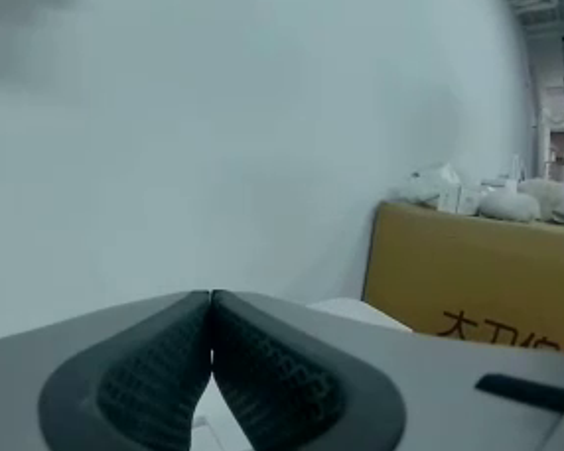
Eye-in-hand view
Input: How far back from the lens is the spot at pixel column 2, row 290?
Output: approx. 31.7 cm
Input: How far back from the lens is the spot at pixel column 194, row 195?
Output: approx. 46.8 cm
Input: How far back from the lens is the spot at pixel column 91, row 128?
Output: approx. 34.0 cm
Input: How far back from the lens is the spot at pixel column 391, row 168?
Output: approx. 80.9 cm
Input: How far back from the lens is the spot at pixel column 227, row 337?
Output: approx. 10.7 cm
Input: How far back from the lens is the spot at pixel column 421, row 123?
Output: approx. 87.5 cm
